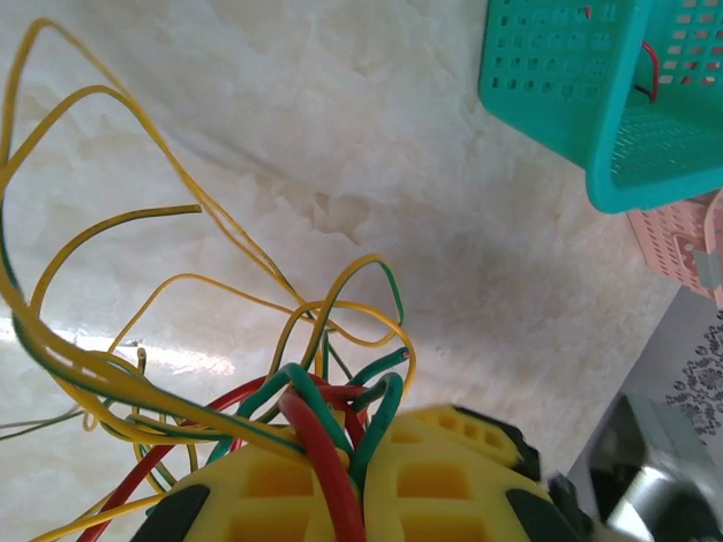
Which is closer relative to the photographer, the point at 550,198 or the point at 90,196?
the point at 90,196

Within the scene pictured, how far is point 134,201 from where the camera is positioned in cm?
19.3

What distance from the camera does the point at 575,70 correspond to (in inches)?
8.16

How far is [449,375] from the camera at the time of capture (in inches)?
15.16

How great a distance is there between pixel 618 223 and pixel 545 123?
0.913 ft

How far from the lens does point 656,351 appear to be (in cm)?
70.5

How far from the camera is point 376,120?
24.9 centimetres

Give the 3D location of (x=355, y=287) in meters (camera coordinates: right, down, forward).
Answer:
(-0.004, 0.010, 0.286)

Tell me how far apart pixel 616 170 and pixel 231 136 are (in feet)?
0.649

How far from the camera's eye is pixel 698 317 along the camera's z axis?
0.682 meters

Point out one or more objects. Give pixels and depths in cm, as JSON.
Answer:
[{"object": "teal basket", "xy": [620, 96], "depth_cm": 18.4}]

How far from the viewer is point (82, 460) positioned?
224mm

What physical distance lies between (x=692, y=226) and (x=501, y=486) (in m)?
0.420

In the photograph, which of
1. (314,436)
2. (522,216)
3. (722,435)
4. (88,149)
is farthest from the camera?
(722,435)

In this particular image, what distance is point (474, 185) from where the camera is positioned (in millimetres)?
313

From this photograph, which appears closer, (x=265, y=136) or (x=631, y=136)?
(x=265, y=136)

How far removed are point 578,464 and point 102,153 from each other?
745 mm

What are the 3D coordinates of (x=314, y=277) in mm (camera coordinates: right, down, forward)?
(-28, 4, 264)
